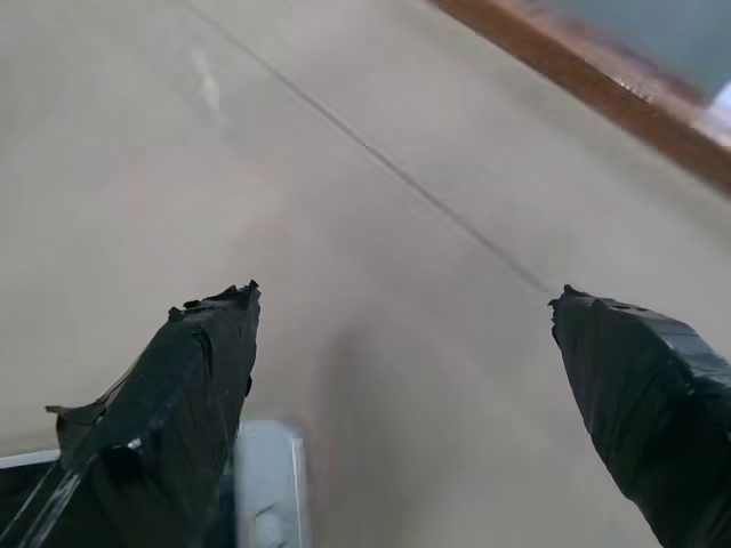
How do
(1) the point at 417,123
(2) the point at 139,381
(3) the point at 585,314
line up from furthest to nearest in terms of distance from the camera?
(1) the point at 417,123, (3) the point at 585,314, (2) the point at 139,381

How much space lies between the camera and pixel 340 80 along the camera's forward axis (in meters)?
0.177

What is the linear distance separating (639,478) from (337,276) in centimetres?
9.0

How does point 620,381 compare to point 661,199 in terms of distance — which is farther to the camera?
point 661,199

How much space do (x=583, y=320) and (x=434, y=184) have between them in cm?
7.8

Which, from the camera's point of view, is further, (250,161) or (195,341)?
(250,161)

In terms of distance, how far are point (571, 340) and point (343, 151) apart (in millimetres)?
103

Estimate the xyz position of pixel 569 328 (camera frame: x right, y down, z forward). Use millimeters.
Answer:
(44, 11, 94)

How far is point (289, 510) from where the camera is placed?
111 millimetres

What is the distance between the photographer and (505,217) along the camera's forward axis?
145mm

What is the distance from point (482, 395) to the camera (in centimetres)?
11.8

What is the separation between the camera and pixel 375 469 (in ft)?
0.371

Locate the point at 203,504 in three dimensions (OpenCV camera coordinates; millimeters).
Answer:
(-24, 35, 68)

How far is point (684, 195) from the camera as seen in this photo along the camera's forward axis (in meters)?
0.144

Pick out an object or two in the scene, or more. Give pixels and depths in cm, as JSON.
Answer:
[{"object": "white smartphone", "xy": [264, 486], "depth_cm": 11.3}]

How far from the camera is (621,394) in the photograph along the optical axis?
0.247ft

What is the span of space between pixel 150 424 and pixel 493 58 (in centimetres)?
17.9

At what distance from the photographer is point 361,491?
11.2 cm
